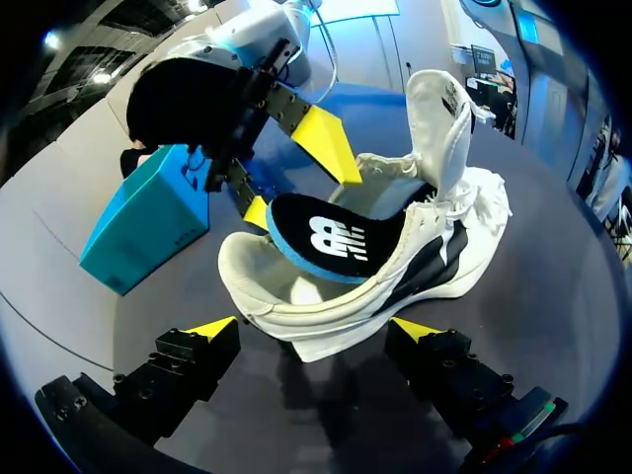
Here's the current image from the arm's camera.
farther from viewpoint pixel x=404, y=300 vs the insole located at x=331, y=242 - Pixel x=404, y=300.
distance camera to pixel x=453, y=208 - 11.5 cm.
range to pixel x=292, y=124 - 10.1 cm.
